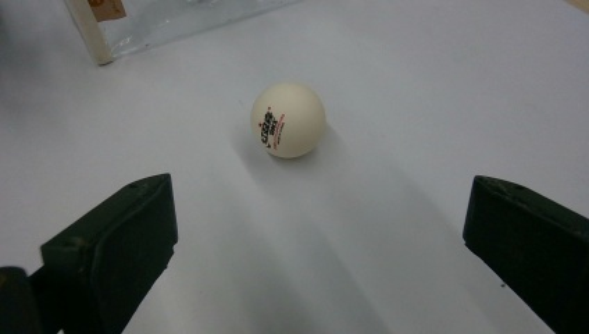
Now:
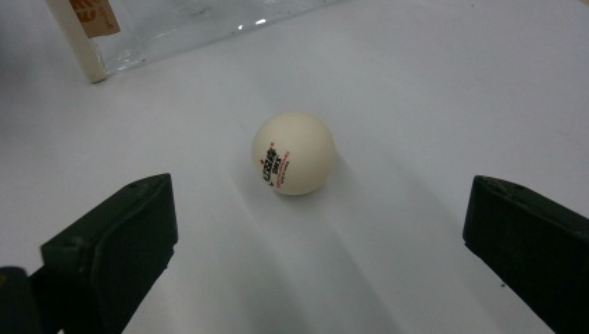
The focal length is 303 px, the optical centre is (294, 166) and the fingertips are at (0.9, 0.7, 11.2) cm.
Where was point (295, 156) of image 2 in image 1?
[290, 118]
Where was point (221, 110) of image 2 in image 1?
[221, 88]
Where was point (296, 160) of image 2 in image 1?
[290, 122]
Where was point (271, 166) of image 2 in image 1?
[268, 128]
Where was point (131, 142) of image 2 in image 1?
[137, 119]
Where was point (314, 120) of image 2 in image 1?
[306, 89]
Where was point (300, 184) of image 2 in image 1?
[295, 145]
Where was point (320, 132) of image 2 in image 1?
[311, 99]
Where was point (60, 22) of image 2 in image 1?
[71, 8]
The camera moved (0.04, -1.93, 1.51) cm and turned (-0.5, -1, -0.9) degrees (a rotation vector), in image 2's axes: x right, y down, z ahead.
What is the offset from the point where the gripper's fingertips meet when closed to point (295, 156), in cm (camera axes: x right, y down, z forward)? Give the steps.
In image 1: (290, 118)
Lens distortion: small
Without the rotation = (290, 118) rotated by (0.5, 1, 0.9) degrees = (296, 115)
Parallax in y = 115 - 156 = -41 px
Pixels from centre = 115 - 166 = -51 px
Depth = (focal length * move down - pixels from centre * move ahead) / parallax = (303 * (-1.93) - (-51) * 1.51) / (-41) = (-584.79 - (-77.01)) / (-41) = -507.78 / (-41) = 12.4 cm
Right of the camera = (x - centre x) * depth / focal length = (295 - 294) * 12.4 / 303 = 0.0 cm
Down from the camera = (y - centre y) * depth / focal length = (156 - 166) * 12.4 / 303 = -0.4 cm
From the fingertips = (right, down, depth) - fingertips = (0.0, -0.4, 12.4) - (0.9, 0.7, 11.2) = (-0.9, -1.1, 1.2) cm
Would closing now pinch that exact spot? maybe
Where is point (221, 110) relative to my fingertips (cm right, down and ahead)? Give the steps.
In image 1: (221, 88)
Lens distortion: small
Without the rotation = (221, 88) rotated by (0.5, 1, 0.9) degrees = (228, 84)
Parallax in y = 84 - 110 = -26 px
Pixels from centre = 84 - 166 = -82 px
Depth = (focal length * move down - pixels from centre * move ahead) / parallax = (303 * (-1.93) - (-82) * 1.51) / (-26) = (-584.79 - (-123.82)) / (-26) = -460.97 / (-26) = 17.7 cm
Right of the camera = (x - centre x) * depth / focal length = (221 - 294) * 17.7 / 303 = -4.3 cm
Down from the camera = (y - centre y) * depth / focal length = (110 - 166) * 17.7 / 303 = -3.3 cm
From the fingertips = (right, down, depth) - fingertips = (-4.3, -3.3, 17.7) - (0.9, 0.7, 11.2) = (-5.2, -4.0, 6.5) cm
Would closing now pinch that exact spot? no
